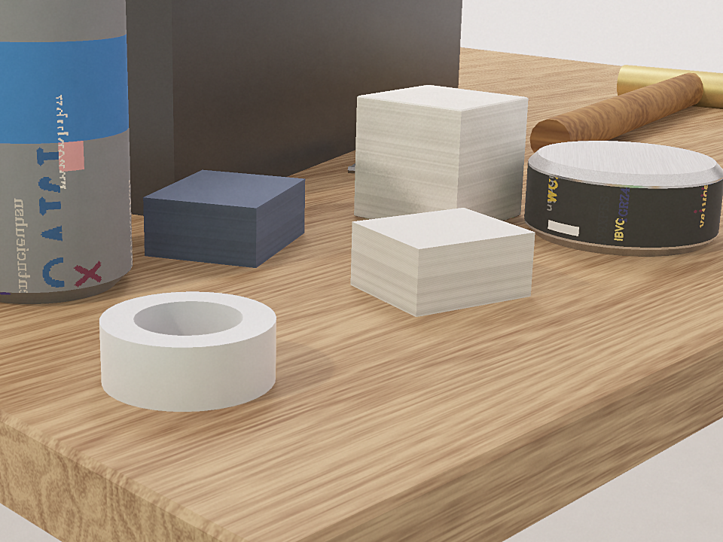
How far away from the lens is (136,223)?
0.543 meters

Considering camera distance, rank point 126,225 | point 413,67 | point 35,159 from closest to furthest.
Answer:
point 35,159, point 126,225, point 413,67

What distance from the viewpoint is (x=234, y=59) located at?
57.9 cm

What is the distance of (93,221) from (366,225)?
98 millimetres

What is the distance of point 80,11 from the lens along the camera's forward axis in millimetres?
404

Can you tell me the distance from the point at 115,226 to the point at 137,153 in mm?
121

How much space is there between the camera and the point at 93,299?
43.6cm

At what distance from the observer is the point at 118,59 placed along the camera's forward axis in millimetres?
424

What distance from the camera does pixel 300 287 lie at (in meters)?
0.457

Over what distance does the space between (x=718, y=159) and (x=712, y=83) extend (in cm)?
20.8

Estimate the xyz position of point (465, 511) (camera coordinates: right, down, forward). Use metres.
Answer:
(0.027, 0.062, 0.315)

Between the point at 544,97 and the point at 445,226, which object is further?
the point at 544,97

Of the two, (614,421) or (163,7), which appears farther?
(163,7)

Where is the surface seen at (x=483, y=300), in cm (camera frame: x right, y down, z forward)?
(4.4, 1.1, 44.1)

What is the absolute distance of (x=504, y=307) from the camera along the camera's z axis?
439 mm

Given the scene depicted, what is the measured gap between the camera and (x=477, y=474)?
1.036 feet

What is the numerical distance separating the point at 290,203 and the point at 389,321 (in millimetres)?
109

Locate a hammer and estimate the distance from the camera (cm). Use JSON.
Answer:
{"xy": [633, 105], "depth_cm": 78.8}
